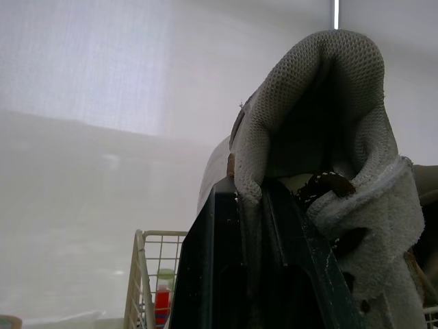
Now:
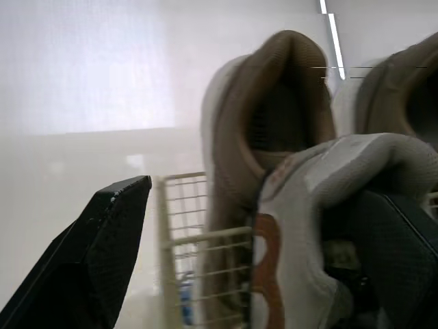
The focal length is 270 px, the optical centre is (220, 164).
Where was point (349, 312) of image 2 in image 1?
on the gripper
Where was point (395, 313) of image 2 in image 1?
on the gripper
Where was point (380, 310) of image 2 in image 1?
on the gripper
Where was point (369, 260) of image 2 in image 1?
on the gripper
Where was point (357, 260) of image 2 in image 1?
on the gripper
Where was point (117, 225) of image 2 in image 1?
on the gripper
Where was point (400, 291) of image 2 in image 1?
on the gripper
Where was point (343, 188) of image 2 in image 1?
on the gripper
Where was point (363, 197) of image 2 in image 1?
on the gripper
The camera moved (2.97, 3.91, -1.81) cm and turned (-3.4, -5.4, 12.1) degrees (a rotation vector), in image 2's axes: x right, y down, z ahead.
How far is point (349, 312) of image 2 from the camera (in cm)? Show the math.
In image 1: it moves with the camera, so can't triangulate
Depth by eye ~ 7.9 cm
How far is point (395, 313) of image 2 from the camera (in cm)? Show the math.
In image 1: it moves with the camera, so can't triangulate
Depth by eye ~ 7.1 cm
